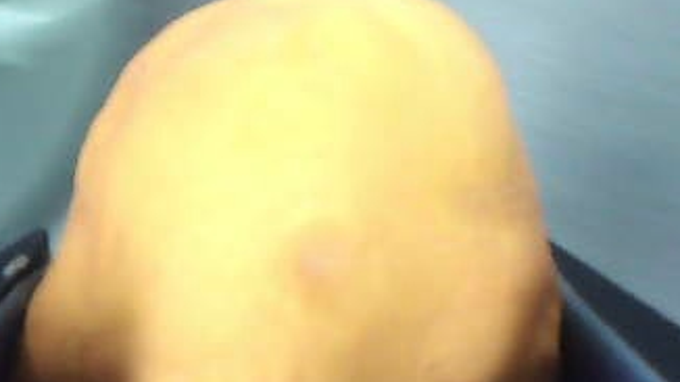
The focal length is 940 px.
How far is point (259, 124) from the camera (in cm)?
8.9
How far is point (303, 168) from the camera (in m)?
0.086
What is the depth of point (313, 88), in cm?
9.2
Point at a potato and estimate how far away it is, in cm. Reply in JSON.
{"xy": [299, 287], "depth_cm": 8.1}
